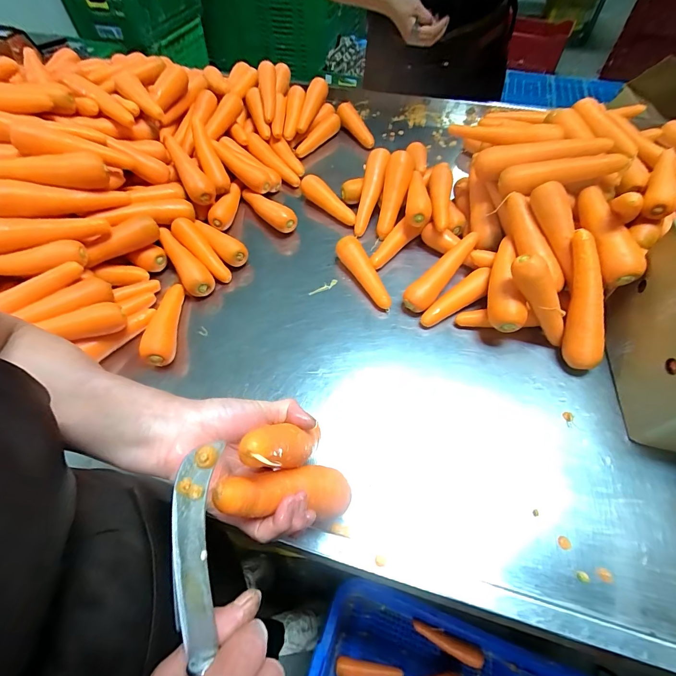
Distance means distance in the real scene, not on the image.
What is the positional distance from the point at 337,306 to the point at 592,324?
38.5 centimetres

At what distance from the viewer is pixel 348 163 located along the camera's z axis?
97.4 centimetres

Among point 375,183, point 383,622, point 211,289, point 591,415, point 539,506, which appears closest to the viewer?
point 539,506

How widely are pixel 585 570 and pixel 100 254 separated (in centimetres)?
84.0

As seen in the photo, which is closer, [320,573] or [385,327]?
[385,327]

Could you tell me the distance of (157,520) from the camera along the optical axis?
370mm

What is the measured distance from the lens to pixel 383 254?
26.19 inches

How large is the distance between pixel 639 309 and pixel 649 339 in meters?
0.050

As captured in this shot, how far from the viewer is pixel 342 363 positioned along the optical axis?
1.770ft

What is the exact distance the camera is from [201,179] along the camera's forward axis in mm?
705

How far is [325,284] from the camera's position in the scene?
0.641 metres

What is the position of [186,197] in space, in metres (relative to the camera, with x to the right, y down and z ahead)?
(-0.314, -0.292, 0.721)

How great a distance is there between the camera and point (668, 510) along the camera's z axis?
431 mm

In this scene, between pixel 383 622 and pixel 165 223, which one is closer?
pixel 165 223

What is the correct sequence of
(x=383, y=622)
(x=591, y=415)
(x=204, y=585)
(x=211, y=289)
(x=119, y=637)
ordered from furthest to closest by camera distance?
(x=383, y=622) > (x=211, y=289) > (x=591, y=415) > (x=119, y=637) > (x=204, y=585)

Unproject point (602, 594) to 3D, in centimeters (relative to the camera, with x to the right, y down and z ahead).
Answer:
(29.1, 28.2, 38.4)

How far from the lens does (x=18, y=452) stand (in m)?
0.186

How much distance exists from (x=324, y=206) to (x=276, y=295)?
10.67 inches

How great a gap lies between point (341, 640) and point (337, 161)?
1320 mm

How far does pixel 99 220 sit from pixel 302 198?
41.5 cm

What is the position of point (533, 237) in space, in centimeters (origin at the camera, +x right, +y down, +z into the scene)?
(31.4, -16.1, 55.9)

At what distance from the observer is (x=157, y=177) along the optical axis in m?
0.711
